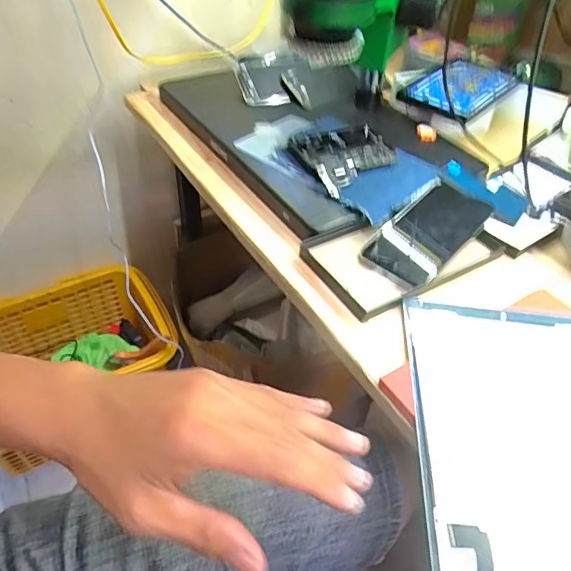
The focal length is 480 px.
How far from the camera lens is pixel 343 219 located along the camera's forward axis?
1.505 feet

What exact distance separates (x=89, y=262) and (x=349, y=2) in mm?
649

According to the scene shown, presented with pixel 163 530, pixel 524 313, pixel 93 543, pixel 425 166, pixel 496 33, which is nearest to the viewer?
pixel 163 530

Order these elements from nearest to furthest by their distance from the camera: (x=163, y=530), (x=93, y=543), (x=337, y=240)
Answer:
(x=163, y=530)
(x=93, y=543)
(x=337, y=240)

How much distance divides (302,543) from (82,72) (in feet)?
1.955

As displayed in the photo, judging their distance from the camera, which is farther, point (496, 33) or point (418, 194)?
point (496, 33)

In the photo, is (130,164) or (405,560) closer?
(405,560)

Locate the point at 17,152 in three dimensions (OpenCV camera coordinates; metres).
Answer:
(-0.401, -0.199, 0.720)

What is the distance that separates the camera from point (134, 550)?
1.174ft

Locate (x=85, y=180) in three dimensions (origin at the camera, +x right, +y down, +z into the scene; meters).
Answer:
(-0.318, -0.167, 0.764)

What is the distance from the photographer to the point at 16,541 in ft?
1.193

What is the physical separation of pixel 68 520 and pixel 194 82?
540 mm

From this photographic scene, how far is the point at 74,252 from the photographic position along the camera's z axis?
84.6cm

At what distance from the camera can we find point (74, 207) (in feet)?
2.618

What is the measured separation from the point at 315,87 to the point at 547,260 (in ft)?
1.138

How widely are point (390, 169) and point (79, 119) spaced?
0.462 meters

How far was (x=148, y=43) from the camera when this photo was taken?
67.3 cm

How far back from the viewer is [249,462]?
0.216m

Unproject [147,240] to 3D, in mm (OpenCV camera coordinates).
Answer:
(-264, -85, 920)

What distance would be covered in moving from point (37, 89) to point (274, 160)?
0.380 metres

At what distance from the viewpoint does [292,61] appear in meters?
0.624

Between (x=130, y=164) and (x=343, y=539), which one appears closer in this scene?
(x=343, y=539)

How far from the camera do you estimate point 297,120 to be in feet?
1.874
